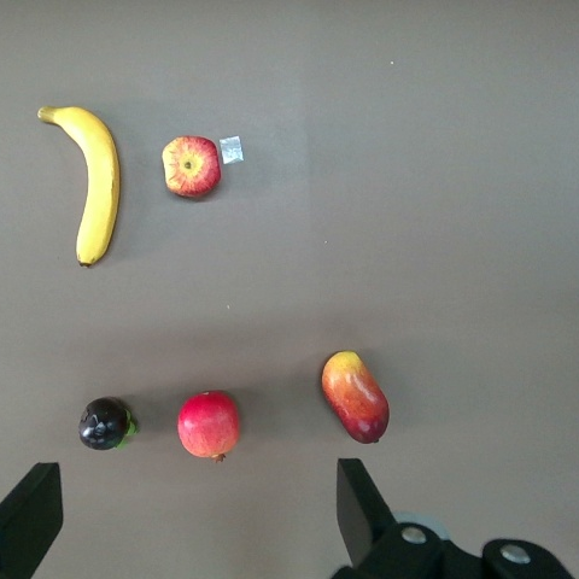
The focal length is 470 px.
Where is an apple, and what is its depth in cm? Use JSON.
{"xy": [192, 162], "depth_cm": 50.9}
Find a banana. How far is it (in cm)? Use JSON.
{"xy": [79, 123], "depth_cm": 53.7}
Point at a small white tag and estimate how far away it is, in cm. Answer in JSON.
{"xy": [229, 145], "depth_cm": 56.5}
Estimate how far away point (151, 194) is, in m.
0.57
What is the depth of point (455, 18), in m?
0.54
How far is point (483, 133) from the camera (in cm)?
56.4
